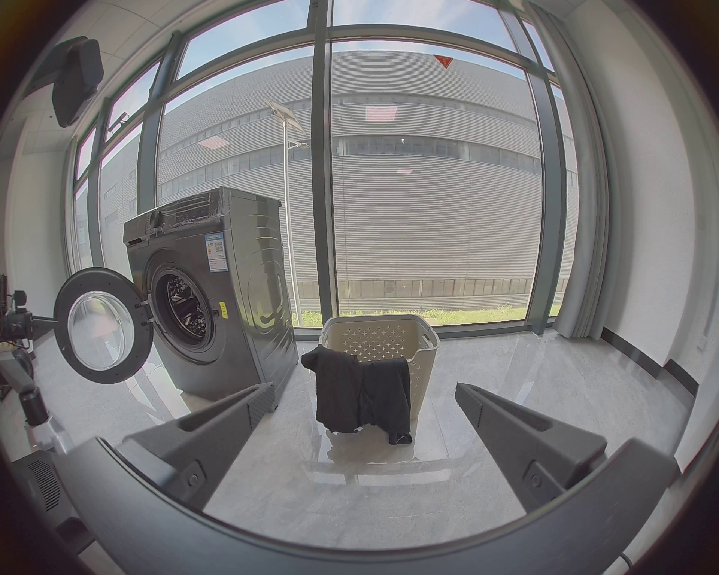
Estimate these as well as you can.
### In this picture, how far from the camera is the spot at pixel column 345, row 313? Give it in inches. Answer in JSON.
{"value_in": 48.3}

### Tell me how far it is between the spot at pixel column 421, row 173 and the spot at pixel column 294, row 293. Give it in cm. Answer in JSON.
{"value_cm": 100.8}

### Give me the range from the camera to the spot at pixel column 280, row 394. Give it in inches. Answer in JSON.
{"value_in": 29.9}

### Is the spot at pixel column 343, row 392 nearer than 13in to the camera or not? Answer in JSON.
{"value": false}

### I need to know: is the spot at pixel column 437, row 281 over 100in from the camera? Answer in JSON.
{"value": false}

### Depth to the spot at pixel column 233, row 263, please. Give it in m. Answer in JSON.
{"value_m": 0.504}

